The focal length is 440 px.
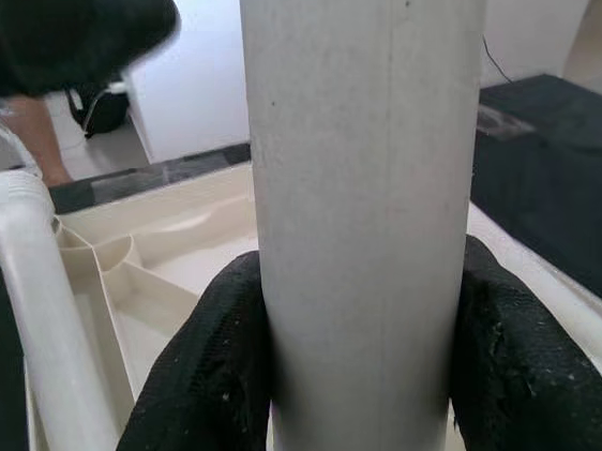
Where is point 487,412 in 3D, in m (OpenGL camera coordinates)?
(0.028, -0.028, -0.064)

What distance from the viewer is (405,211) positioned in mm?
61

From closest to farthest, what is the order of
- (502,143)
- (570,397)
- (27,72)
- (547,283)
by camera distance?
(570,397)
(27,72)
(547,283)
(502,143)

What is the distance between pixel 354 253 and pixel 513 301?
2.7cm

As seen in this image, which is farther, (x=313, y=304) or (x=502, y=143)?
(x=502, y=143)

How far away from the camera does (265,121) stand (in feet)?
0.210

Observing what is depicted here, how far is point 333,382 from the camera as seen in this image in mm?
70

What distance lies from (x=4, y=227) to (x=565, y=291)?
392 mm

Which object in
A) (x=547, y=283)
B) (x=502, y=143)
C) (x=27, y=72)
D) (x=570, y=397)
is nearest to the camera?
(x=570, y=397)

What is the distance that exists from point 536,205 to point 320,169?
0.414 m

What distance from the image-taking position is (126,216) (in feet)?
1.209

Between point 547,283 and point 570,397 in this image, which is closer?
point 570,397

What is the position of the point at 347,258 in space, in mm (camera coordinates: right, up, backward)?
(7, -5, -63)

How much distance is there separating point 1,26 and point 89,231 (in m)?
0.287

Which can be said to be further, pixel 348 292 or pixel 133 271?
pixel 133 271

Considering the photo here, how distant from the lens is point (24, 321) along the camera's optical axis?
263 millimetres

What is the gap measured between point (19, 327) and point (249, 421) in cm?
25.5

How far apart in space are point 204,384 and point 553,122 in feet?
1.991

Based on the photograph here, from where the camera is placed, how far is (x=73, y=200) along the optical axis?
0.424 metres

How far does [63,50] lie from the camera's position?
0.098m

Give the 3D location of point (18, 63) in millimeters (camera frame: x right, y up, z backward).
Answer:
(-63, 36, -98)

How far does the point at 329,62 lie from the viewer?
2.22 inches

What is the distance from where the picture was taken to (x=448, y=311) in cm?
7.1
